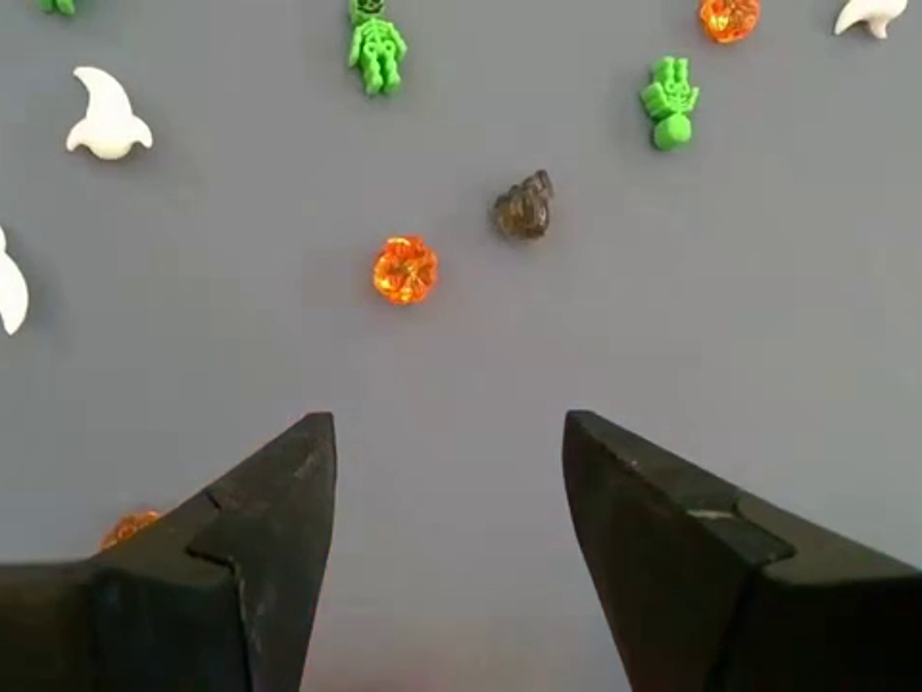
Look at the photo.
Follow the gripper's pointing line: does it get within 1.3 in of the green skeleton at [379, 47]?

no

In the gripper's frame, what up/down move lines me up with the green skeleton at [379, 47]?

up by 3.0 in

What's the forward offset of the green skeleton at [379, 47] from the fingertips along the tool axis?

5.5 in

